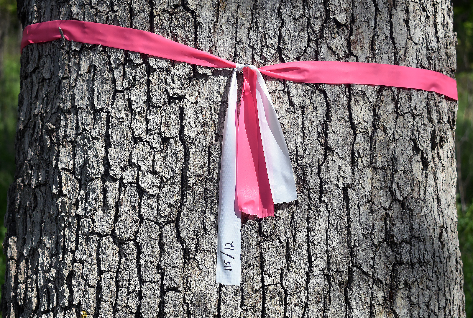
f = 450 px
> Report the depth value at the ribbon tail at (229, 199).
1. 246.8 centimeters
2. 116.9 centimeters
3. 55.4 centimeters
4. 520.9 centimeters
3
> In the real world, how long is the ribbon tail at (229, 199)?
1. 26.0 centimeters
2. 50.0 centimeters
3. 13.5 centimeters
1
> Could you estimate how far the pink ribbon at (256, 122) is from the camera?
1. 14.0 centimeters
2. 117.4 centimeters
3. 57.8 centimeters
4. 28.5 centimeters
3
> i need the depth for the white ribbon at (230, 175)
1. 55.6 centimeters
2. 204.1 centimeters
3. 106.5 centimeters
1
